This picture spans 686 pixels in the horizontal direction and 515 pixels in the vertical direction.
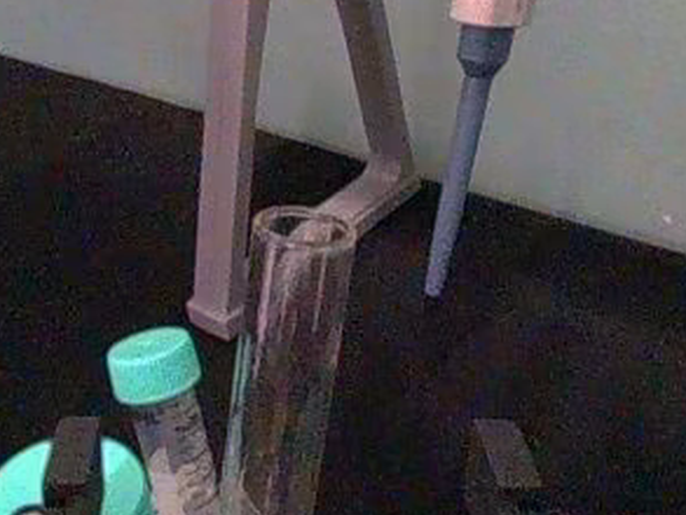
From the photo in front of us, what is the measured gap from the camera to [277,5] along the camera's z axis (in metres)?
0.547

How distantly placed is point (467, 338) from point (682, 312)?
9.6cm

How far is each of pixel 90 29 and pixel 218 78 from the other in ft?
1.091

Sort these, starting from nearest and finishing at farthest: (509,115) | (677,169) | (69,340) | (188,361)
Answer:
(188,361), (69,340), (677,169), (509,115)

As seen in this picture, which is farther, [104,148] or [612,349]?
[104,148]

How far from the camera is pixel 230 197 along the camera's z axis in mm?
394

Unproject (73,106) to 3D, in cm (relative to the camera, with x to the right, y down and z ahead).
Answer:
(-19.2, -10.8, 63.8)

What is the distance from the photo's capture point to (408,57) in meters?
0.506

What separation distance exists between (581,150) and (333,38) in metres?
0.159

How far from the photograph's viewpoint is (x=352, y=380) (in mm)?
398

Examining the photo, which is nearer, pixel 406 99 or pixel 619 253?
pixel 619 253

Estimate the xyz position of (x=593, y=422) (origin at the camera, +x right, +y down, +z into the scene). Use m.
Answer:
(0.095, 0.062, 0.374)

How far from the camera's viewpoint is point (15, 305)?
17.52 inches

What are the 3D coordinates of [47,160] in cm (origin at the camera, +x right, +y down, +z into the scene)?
(-18.9, -6.2, 57.4)

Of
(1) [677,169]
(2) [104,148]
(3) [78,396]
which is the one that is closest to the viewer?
(3) [78,396]

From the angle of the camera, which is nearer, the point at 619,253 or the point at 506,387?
the point at 506,387

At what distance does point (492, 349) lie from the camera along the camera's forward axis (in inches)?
16.22

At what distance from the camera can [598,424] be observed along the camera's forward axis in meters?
0.374

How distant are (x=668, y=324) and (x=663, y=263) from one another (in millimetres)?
46

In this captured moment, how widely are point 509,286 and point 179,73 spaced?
11.81 inches

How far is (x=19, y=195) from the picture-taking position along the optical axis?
537 mm

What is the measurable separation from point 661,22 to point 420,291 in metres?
0.163

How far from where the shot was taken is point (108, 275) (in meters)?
0.465
